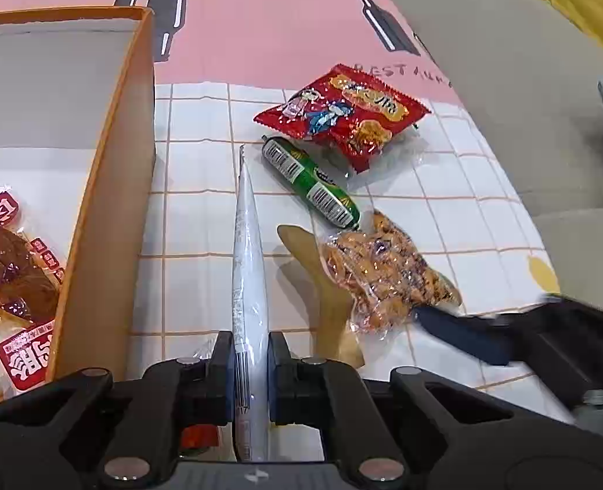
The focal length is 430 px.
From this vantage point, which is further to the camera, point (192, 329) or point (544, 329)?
point (192, 329)

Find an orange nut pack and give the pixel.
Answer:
[387,275]

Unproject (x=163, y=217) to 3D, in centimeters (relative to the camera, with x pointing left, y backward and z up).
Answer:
(8.7, -26.4, 1.7)

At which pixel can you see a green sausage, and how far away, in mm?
[308, 179], 279 mm

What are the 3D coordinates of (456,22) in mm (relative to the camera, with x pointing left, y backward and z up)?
(-238, -557, 327)

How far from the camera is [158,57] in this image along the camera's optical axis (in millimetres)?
354

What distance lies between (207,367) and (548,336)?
0.138m

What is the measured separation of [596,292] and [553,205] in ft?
0.337

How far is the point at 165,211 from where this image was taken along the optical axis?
0.266 m

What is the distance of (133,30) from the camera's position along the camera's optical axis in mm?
202

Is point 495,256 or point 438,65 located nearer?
point 495,256

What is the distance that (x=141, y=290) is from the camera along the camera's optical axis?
0.234 metres

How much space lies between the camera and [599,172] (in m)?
0.436

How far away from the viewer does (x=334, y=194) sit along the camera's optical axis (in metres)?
0.273

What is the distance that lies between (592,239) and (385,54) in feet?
0.954

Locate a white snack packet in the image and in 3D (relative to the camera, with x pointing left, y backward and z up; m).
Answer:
[250, 258], at (0.017, -0.149, -0.005)

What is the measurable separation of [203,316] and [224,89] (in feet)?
0.666

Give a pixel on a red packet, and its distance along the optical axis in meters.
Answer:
(349, 113), 0.290 meters

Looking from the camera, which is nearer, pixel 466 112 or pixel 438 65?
pixel 466 112

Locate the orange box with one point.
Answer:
(115, 176)

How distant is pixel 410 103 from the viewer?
1.074 feet

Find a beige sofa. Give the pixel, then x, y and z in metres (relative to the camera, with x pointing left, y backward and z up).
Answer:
(514, 44), at (-0.338, -0.564, 0.305)

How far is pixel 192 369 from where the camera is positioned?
0.337 feet
